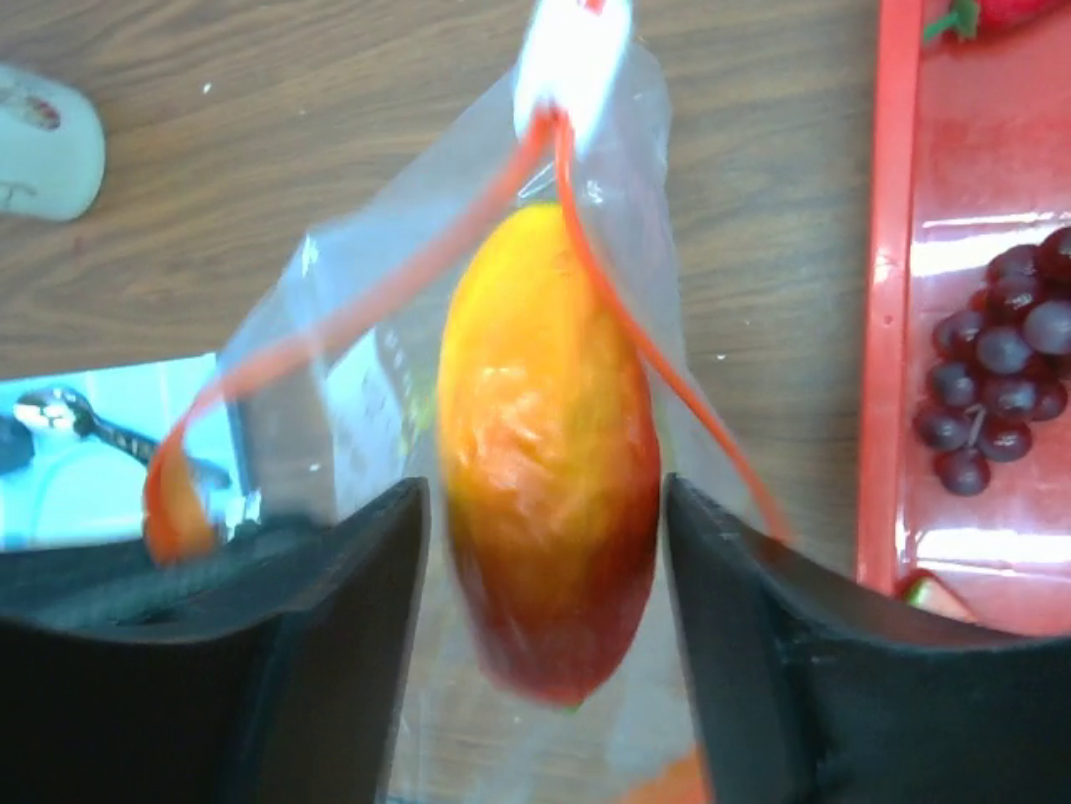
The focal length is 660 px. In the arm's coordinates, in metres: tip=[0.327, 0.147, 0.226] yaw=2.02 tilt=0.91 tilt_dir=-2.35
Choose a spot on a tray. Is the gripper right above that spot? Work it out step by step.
Tray: at (973, 118)
Going straight down, the gripper lands at: (542, 491)
Offset right in the image ≈ 0.114 m
Offset up in the image ≈ 0.140 m
Image right, in the arm's axes = (cos(yaw), sin(yaw)) = (cos(2.02), sin(2.02)) = (-0.434, 0.901)
Image up, in the arm's axes = (-sin(yaw), cos(yaw)) = (-0.901, -0.434)
Move = offset right · image right + offset up · image up = 0.114 · (-0.434, 0.901) + 0.140 · (-0.901, -0.434) = (-0.176, 0.042) m
New position = tip + move = (0.327, 0.147) + (-0.176, 0.042) = (0.151, 0.189) m
Length of the move = √((-0.176)² + 0.042²) = 0.181 m
Lined up (within 0.02 m)? 0.181 ≥ 0.02, so no
